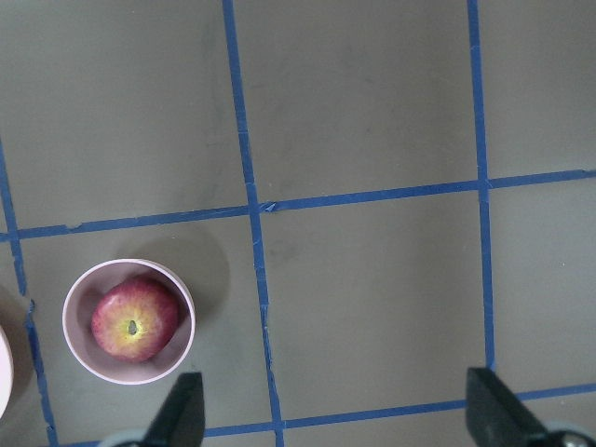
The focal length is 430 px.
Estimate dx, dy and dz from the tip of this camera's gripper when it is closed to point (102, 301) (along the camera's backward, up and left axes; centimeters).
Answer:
(-22.5, -1.0, 18.7)

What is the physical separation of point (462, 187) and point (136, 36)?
353mm

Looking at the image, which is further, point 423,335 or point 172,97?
point 423,335

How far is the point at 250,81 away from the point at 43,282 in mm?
294

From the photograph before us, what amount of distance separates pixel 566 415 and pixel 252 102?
48.1 cm

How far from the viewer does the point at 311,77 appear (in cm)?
42.2

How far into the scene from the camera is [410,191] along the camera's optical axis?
440 mm

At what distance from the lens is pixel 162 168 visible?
16.92 inches

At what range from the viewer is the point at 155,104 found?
42.1 cm

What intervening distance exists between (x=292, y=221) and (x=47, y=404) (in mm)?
328

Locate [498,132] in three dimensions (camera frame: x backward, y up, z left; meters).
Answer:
(-0.435, 0.093, -0.201)

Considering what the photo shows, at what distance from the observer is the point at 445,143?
435mm

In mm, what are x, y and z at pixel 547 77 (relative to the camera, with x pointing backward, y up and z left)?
(-429, 147, -247)

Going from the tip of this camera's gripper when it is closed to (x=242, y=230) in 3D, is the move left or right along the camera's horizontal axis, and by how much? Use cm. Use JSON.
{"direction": "left", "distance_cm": 7.0}

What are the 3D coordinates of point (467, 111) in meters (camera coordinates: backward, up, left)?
(-0.431, 0.114, -0.167)

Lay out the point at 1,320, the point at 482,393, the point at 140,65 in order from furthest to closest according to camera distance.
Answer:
1. the point at 1,320
2. the point at 140,65
3. the point at 482,393

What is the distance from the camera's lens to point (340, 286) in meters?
0.450

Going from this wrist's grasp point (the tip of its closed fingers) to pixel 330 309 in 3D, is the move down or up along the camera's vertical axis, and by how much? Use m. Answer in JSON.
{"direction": "down", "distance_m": 0.031}

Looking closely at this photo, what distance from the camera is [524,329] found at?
46.3 centimetres

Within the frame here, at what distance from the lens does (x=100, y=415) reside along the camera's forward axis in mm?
463

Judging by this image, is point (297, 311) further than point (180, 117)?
Yes

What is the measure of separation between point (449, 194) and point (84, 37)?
1.275 feet

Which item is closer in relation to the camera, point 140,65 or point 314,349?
point 140,65

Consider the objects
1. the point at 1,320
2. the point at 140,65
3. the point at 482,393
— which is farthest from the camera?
the point at 1,320

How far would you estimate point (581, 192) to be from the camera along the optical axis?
44.5 cm

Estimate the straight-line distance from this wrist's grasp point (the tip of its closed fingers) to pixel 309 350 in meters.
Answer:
0.308

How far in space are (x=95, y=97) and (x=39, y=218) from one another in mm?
134
